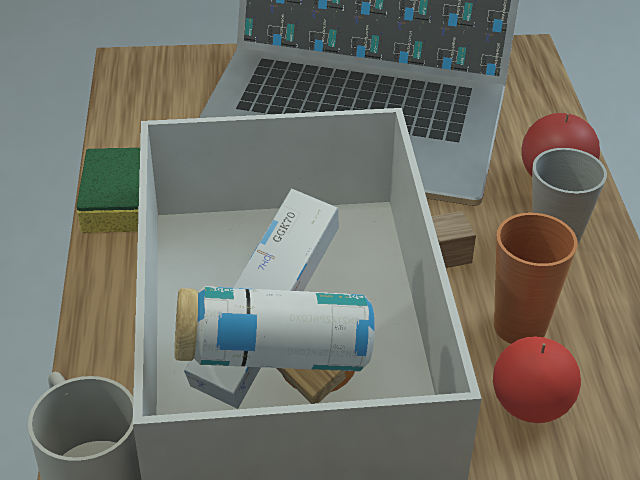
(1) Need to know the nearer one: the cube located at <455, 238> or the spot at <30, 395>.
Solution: the cube located at <455, 238>
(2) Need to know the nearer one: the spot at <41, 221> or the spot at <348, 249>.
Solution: the spot at <348, 249>
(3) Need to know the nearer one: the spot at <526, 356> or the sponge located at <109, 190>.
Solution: the spot at <526, 356>
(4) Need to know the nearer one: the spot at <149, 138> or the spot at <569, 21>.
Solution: the spot at <149, 138>
